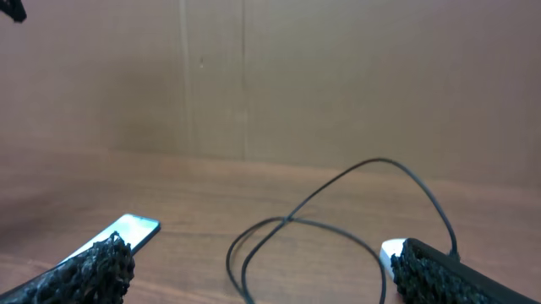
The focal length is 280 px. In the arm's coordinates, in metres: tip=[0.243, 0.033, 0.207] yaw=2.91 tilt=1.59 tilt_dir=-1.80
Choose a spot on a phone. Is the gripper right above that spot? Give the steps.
Phone: at (136, 228)
Spot straight below the gripper: below the image
Error right in the image ≈ -0.204 m
Error up in the image ≈ 0.266 m
Image right, in the arm's axes = (cos(yaw), sin(yaw)) = (cos(2.91), sin(2.91)) = (-0.973, 0.230)
Image up, in the arm's axes = (-sin(yaw), cos(yaw)) = (-0.230, -0.973)
Move = error right × image right + error up × image up = -0.204 × (-0.973, 0.230) + 0.266 × (-0.230, -0.973) = (0.137, -0.306) m
New position = tip + move = (0.243, 0.033) + (0.137, -0.306) = (0.380, -0.273) m
Distance to move = √(0.137² + (-0.306)²) = 0.335 m
Lined up (within 0.02 m)? 0.335 ≥ 0.02, so no
